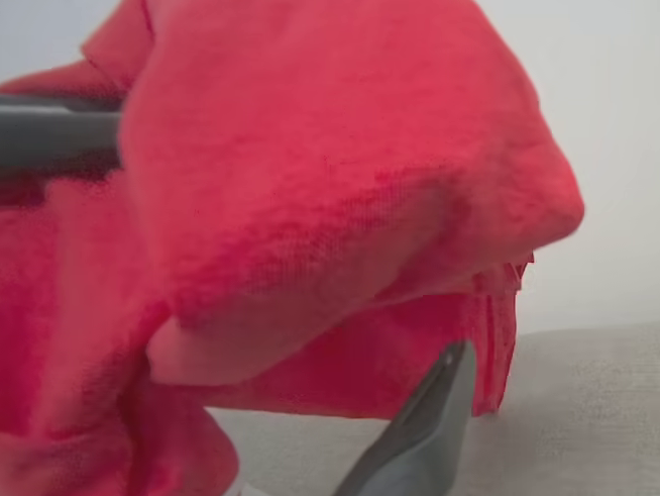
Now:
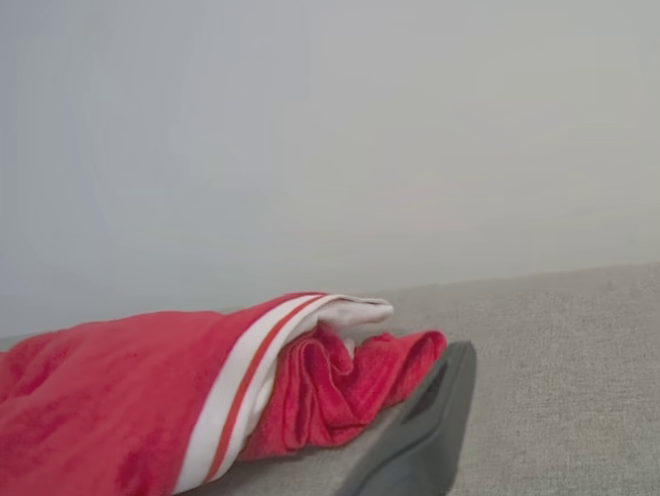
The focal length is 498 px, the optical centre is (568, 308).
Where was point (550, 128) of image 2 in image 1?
[652, 168]
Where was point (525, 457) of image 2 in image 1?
out of view
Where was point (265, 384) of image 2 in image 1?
hidden
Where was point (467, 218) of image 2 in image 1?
[565, 261]
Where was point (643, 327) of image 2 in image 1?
out of view
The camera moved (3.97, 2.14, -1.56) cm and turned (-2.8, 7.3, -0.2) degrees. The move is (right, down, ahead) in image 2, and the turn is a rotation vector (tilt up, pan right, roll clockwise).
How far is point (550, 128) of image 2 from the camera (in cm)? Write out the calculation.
Same point in image 1: (652, 168)
Lens distortion: small
With the camera's turn undone = (652, 168) rotated by (2.8, -7.3, 0.2) degrees = (589, 144)
Shift in x = 589 − 550 = 39 px
Pixels from centre = 589 − 568 = 21 px
Depth = (focal length × move right − pixels from centre × move ahead) ÷ shift = (498 × 3.97 − 21 × (-1.56)) ÷ 39 = (1977.06 − (-32.76)) ÷ 39 = 2009.82 ÷ 39 = 51.5 cm
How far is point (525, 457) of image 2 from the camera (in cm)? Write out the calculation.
Same point in image 1: out of view, so can't triangulate
Depth by eye ≈ 21.8 cm
